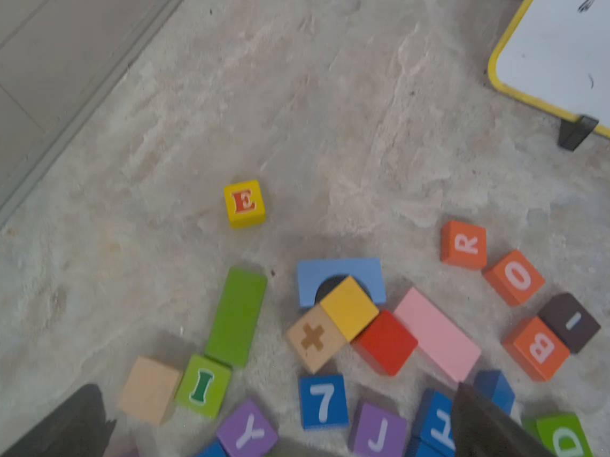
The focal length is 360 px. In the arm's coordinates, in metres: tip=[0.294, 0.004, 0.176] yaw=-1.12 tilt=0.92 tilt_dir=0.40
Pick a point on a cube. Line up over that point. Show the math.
Cube: at (324, 396)
Spot straight below the gripper: (266, 384)
Offset right in the image ≈ 0.036 m
Offset up in the image ≈ -0.008 m
Image right, in the arm's axes = (cos(yaw), sin(yaw)) = (cos(-1.12), sin(-1.12)) = (0.436, -0.900)
Image up, in the arm's axes = (-sin(yaw), cos(yaw)) = (0.900, 0.436)
Move = offset right × image right + offset up × image up = 0.036 × (0.436, -0.900) + (-0.008) × (0.900, 0.436) = (0.008, -0.036) m
Target = tip + move = (0.294, 0.004) + (0.008, -0.036) = (0.302, -0.032) m
Length of the move = √(0.008² + (-0.036)²) = 0.037 m
Lined up already (within 0.02 m)? 0.037 ≥ 0.02, so no
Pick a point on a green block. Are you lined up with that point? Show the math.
Green block: at (231, 337)
Spot straight below the gripper: (266, 384)
Offset right in the image ≈ -0.025 m
Offset up in the image ≈ 0.027 m
Image right, in the arm's axes = (cos(yaw), sin(yaw)) = (cos(-1.12), sin(-1.12)) = (0.436, -0.900)
Image up, in the arm's axes = (-sin(yaw), cos(yaw)) = (0.900, 0.436)
Move = offset right × image right + offset up × image up = -0.025 × (0.436, -0.900) + 0.027 × (0.900, 0.436) = (0.013, 0.034) m
Target = tip + move = (0.294, 0.004) + (0.013, 0.034) = (0.307, 0.038) m
Length of the move = √(0.013² + 0.034²) = 0.036 m
Lined up (within 0.02 m)? 0.036 ≥ 0.02, so no
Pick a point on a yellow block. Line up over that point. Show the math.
Yellow block: at (349, 307)
Spot straight below the gripper: (266, 384)
Offset right in the image ≈ 0.054 m
Offset up in the image ≈ 0.042 m
Image right, in the arm's axes = (cos(yaw), sin(yaw)) = (cos(-1.12), sin(-1.12)) = (0.436, -0.900)
Image up, in the arm's axes = (-sin(yaw), cos(yaw)) = (0.900, 0.436)
Move = offset right × image right + offset up × image up = 0.054 × (0.436, -0.900) + 0.042 × (0.900, 0.436) = (0.061, -0.030) m
Target = tip + move = (0.294, 0.004) + (0.061, -0.030) = (0.355, -0.026) m
Length of the move = √(0.061² + (-0.030)²) = 0.068 m
Lined up already (within 0.02 m)? 0.068 ≥ 0.02, so no
